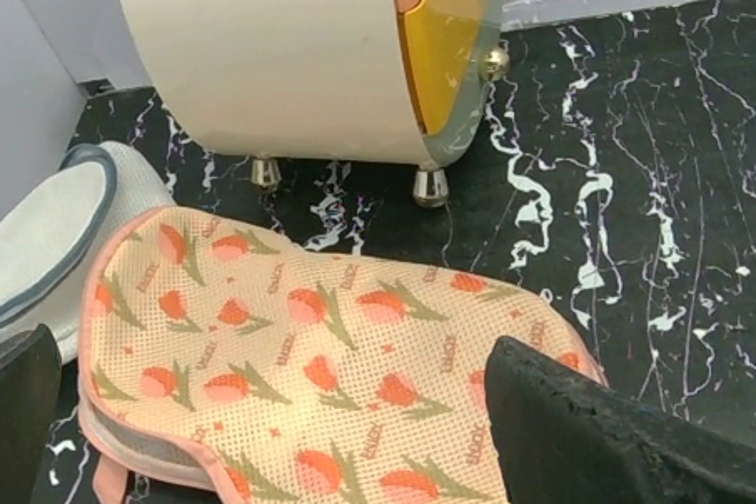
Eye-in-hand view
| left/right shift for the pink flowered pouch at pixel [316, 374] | 23 millimeters right. |
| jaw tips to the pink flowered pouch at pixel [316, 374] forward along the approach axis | 129 millimeters. |
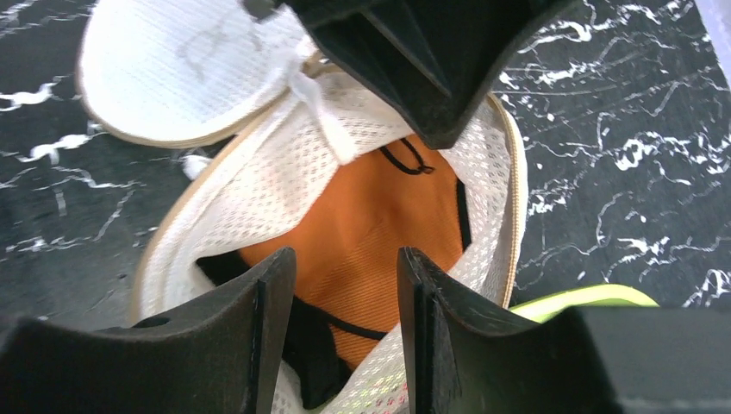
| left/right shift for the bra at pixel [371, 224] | 12 millimeters right. |
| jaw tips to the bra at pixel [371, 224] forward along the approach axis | 46 millimeters. |
